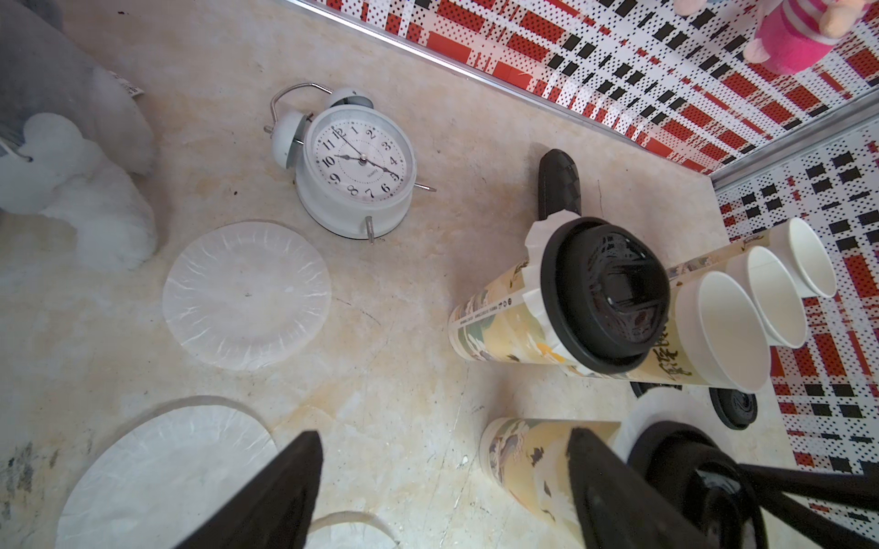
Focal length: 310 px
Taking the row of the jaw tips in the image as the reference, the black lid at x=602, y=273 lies above it.
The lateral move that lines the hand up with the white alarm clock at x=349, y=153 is 8.9 cm left.
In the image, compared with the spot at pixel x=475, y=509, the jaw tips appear higher.
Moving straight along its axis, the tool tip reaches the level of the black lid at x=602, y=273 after 9.2 cm.
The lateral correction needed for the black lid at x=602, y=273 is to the right.
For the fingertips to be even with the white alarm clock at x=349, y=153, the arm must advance 24.4 cm.
